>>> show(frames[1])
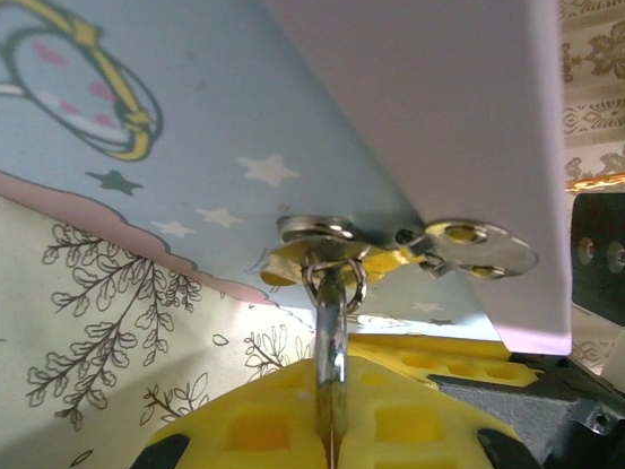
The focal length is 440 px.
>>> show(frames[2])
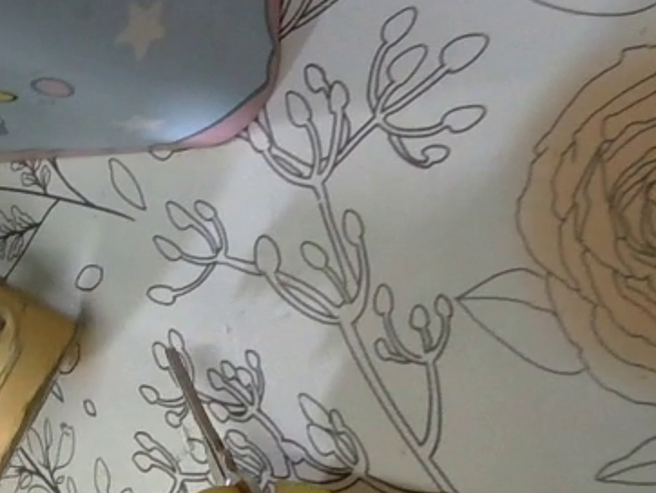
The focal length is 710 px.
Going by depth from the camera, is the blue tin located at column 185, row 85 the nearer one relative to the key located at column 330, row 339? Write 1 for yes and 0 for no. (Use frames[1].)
1
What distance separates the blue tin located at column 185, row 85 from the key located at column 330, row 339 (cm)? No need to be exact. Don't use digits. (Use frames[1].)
Four centimetres
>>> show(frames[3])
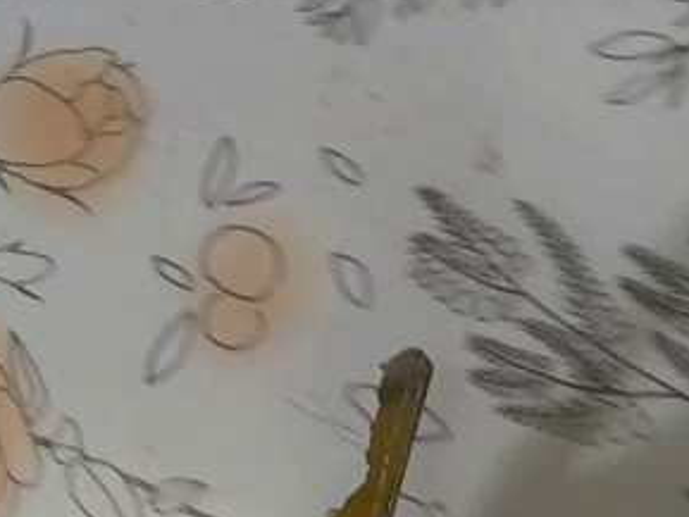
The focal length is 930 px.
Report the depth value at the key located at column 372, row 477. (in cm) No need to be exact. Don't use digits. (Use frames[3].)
Ten centimetres
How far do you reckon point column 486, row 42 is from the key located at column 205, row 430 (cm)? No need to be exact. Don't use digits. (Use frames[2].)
Seven centimetres
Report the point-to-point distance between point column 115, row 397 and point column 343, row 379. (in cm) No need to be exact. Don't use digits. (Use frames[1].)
Four centimetres
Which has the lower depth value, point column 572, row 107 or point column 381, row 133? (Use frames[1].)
Point column 381, row 133
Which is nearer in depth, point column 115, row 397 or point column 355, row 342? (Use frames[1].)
Point column 115, row 397
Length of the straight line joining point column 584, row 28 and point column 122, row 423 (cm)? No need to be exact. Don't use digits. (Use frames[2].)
Nine centimetres
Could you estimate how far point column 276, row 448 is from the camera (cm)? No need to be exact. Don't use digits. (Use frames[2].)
Ten centimetres
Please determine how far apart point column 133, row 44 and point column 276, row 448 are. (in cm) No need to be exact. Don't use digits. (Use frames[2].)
Six centimetres
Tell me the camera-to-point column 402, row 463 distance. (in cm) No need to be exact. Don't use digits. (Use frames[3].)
Ten centimetres
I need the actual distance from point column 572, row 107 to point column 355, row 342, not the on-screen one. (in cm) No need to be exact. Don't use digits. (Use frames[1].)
Fifty-two centimetres
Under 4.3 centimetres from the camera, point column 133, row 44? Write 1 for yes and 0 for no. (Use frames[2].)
0
